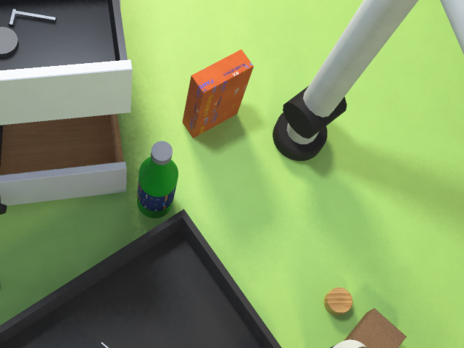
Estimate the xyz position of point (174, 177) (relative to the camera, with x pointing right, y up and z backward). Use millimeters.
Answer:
(-87, -6, -1138)

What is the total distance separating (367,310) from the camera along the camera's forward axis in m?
1.266

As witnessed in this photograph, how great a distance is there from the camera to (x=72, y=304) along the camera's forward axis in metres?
1.199

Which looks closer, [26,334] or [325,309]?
[26,334]

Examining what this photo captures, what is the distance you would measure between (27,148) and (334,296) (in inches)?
22.33

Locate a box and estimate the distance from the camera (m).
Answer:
(216,93), 1.194 m

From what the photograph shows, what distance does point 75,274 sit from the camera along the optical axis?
4.000 ft

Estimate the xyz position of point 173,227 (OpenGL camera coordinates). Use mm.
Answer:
(-94, -86, -1223)

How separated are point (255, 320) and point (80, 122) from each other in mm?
451

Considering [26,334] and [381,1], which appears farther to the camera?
[26,334]

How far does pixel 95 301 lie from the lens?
1206 mm

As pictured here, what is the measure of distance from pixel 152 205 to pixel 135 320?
18.4 centimetres

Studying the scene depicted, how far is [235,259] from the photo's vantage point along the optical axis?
1.265 m

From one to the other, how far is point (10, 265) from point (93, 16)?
1.520ft

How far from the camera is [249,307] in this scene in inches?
45.82

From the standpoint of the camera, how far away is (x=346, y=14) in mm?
1461

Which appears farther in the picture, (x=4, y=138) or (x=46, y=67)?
(x=4, y=138)

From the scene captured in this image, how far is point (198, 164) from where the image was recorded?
1.313 m

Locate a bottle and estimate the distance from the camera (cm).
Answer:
(157, 181), 112.2 cm
